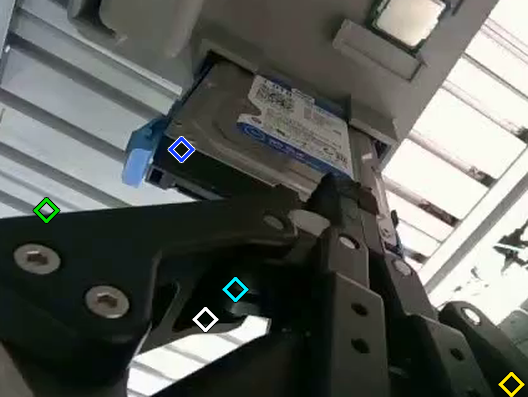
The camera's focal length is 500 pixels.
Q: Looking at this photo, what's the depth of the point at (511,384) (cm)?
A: 9.5
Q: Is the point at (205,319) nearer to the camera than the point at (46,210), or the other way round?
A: point at (205,319)
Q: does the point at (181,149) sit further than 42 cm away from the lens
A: No.
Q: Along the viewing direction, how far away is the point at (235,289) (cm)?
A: 10.6
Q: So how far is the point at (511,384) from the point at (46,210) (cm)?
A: 37.6
